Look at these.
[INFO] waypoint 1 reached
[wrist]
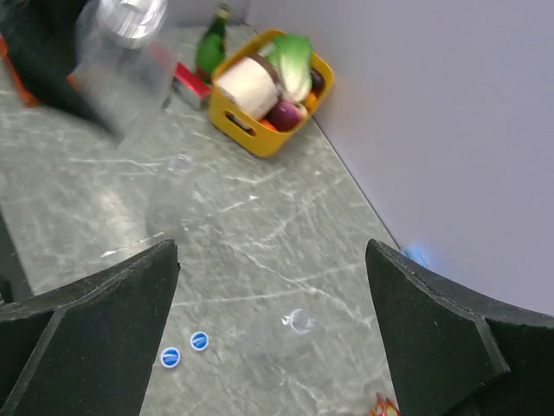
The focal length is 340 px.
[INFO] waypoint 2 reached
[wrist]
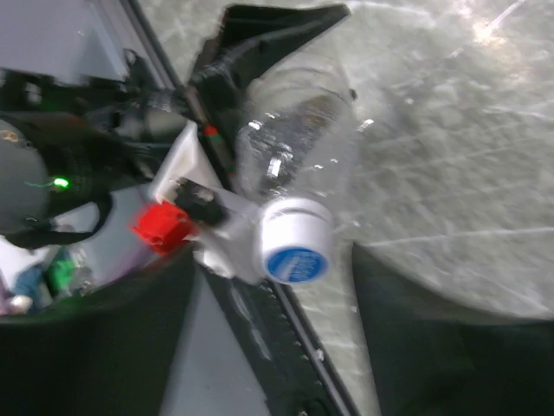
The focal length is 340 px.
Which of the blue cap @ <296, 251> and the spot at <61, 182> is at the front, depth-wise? I'd say the blue cap @ <296, 251>.
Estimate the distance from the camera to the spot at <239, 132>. The depth is 169 mm.
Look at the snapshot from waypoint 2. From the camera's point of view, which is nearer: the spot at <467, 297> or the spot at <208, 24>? The closer one is the spot at <467, 297>.
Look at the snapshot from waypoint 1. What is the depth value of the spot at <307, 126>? Roughly 892 mm from the viewpoint.
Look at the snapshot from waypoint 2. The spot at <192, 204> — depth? 141 mm or so.
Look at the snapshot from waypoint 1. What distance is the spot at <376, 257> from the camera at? Maybe 131 mm.
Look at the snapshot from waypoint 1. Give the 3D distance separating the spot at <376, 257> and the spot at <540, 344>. Around 84 mm, point to point.
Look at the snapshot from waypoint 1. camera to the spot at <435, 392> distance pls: The depth is 81 mm.
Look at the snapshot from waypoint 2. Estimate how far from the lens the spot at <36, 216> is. 185 mm.
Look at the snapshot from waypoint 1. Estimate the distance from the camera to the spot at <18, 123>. Its depth is about 610 mm.
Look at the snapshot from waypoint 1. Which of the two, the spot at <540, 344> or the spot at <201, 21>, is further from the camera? Probably the spot at <201, 21>.
